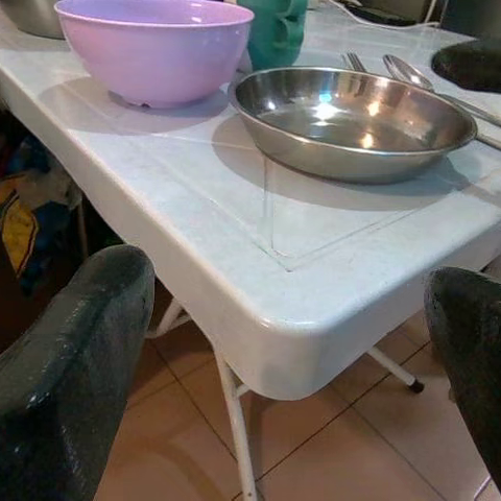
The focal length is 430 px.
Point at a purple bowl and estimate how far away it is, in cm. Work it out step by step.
Pixel: (160, 52)
Edge pixels: (77, 53), (241, 53)
Apparent size = 241 − 77 = 164 px
Actual size ≈ 11.7 cm
Distance = focal length × actual size / apparent size = 430 × 11.7 / 164 = 30.7 cm
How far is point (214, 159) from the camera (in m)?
0.27
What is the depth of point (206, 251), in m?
0.20
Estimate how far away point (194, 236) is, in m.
0.21
